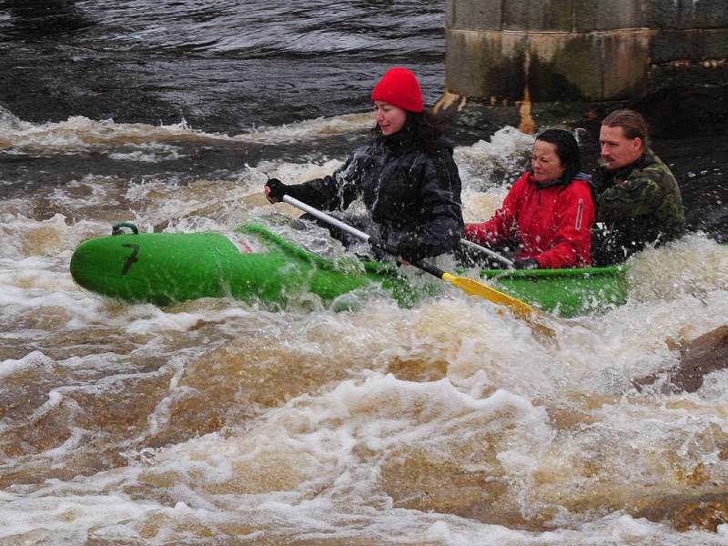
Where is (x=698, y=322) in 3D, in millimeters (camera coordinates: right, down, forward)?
(1738, 258, 11602)

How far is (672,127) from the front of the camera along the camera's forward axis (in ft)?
69.5

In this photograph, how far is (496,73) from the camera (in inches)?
816

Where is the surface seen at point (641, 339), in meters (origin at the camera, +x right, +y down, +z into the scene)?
(1.38, 0.33, 11.12)

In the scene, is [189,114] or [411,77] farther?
[189,114]

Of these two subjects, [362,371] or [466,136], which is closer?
[362,371]

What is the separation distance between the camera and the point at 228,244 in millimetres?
11367

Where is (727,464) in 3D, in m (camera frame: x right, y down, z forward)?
(1.36, 0.72, 8.35)

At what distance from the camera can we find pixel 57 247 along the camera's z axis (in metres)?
14.9

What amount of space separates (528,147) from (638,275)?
8919 millimetres

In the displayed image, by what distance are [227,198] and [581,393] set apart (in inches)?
330

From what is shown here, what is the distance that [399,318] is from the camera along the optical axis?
11.2 meters

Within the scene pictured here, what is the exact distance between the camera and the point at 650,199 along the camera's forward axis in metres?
11.2

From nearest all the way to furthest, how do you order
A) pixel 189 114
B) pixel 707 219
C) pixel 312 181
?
pixel 312 181 < pixel 707 219 < pixel 189 114

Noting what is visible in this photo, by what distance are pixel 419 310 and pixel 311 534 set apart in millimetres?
3818

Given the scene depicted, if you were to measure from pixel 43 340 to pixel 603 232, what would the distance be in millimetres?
2975

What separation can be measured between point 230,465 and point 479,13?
12408 mm

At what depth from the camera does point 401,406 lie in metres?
9.62

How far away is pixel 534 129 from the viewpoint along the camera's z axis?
68.1ft

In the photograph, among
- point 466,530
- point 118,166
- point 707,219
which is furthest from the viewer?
point 118,166

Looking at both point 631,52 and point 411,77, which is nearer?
point 411,77

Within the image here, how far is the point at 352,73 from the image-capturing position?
27.2 meters

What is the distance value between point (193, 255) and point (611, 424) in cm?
287
